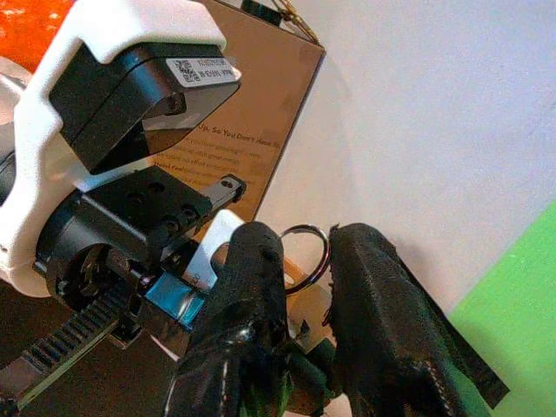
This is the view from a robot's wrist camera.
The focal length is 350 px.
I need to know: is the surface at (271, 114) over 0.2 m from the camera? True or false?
True

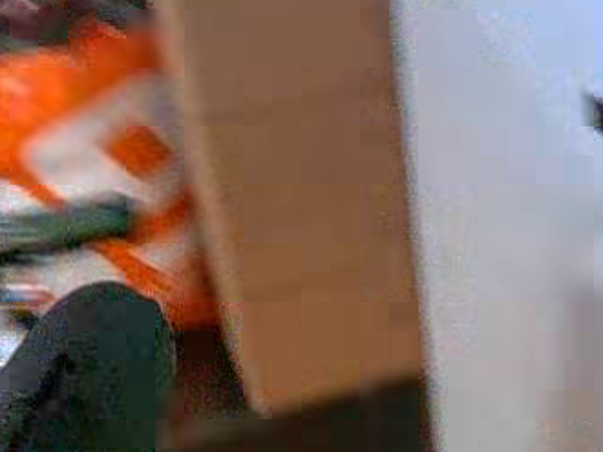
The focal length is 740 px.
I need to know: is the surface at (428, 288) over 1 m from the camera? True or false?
False

